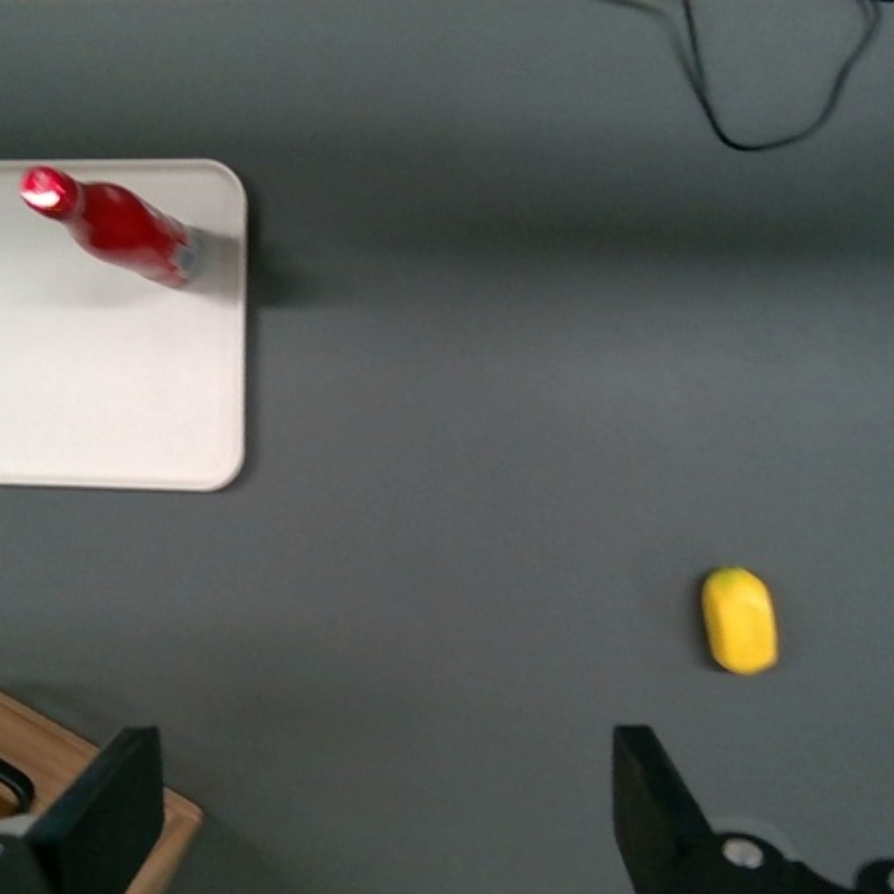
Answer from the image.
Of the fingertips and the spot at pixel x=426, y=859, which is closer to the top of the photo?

The fingertips

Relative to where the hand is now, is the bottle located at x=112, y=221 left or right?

Left

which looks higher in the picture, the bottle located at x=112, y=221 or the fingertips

The bottle located at x=112, y=221

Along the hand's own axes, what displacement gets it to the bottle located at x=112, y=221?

Left 19.7 centimeters, up 17.5 centimeters, forward 36.5 centimeters

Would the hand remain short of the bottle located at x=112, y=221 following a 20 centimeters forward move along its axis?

Yes

